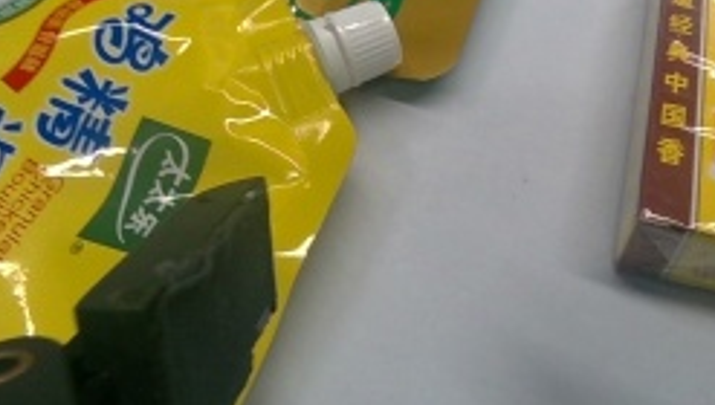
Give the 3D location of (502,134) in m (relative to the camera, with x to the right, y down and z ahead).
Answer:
(0.041, -0.019, 0.173)

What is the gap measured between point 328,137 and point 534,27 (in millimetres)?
81

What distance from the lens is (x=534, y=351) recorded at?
140mm

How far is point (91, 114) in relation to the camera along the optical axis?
0.168 m

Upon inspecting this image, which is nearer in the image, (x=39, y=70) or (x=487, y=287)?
(x=487, y=287)

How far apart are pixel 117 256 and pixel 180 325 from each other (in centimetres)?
9.0

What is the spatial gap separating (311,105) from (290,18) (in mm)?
29

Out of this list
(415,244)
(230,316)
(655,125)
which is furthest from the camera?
(415,244)

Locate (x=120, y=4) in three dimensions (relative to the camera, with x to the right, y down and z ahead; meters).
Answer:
(-0.065, -0.055, 0.183)

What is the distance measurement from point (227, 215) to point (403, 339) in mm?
72

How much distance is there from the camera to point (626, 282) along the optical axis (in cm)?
14.5

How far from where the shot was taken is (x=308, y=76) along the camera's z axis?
165 millimetres

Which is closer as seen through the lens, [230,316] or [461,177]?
[230,316]

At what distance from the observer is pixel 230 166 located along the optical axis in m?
0.158

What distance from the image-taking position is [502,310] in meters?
0.146

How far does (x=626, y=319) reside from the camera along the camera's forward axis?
0.141m

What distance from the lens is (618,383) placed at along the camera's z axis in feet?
0.438

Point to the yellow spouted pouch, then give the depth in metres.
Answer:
(13,151), 0.166 metres
